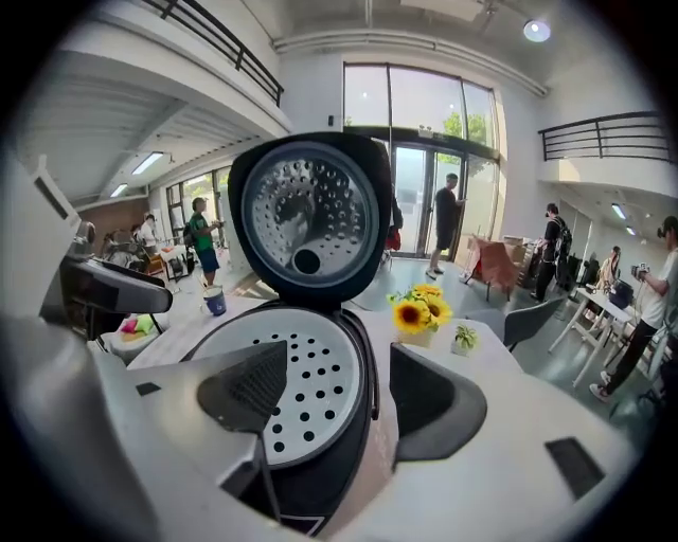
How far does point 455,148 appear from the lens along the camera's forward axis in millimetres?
2348

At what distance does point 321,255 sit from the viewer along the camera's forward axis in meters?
0.262

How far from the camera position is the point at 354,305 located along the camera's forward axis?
182.6 centimetres

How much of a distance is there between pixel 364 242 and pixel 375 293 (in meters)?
1.936

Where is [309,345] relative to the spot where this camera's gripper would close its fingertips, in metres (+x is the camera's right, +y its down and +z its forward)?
(-0.041, 0.076, 0.142)

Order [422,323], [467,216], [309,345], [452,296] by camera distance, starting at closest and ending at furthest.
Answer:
[309,345], [422,323], [452,296], [467,216]

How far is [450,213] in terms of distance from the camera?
7.095ft

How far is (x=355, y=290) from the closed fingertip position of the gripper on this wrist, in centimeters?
16.2

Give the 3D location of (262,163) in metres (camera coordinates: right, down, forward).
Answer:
(-0.114, -0.155, 0.200)

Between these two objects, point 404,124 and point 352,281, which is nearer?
point 352,281

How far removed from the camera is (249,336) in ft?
0.810

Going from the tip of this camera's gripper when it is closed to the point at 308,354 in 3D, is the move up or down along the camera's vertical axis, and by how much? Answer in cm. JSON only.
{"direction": "down", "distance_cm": 8.5}

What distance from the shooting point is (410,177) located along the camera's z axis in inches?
108.83

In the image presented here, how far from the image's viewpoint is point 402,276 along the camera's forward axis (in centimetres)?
254.5

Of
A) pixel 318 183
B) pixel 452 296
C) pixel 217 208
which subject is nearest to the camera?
pixel 318 183

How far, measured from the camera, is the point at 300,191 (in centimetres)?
21.9

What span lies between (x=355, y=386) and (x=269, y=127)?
3.112 metres

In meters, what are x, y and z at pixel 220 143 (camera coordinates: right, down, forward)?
(-2.425, -2.562, 2.340)

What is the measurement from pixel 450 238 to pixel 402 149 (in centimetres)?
193.5

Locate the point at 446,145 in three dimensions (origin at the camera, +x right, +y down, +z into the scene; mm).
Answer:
(2135, -2430, 2358)

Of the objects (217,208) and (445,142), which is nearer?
(445,142)

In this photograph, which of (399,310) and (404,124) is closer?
(399,310)

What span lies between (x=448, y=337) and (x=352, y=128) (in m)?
3.603

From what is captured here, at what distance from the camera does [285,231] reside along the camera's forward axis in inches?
10.03

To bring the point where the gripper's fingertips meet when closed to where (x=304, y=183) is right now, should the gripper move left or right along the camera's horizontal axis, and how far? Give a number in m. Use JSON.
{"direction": "left", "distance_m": 0.042}

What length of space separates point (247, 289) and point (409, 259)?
3.129m

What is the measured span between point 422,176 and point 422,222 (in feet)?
3.103
